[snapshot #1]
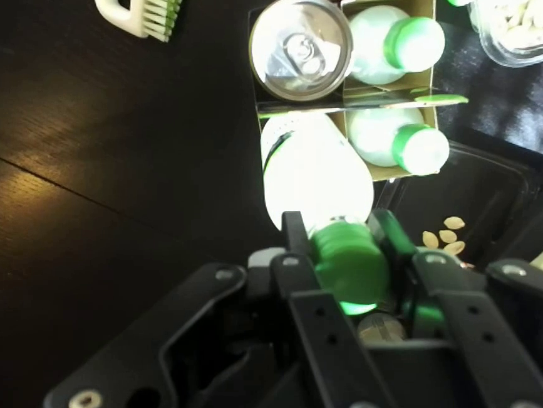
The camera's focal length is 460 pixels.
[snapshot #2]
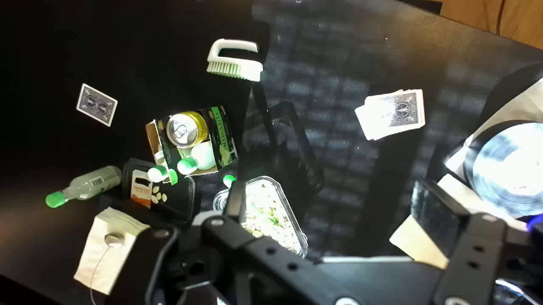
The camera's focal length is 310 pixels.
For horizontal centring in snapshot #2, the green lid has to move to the right.
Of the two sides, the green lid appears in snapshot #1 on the right.
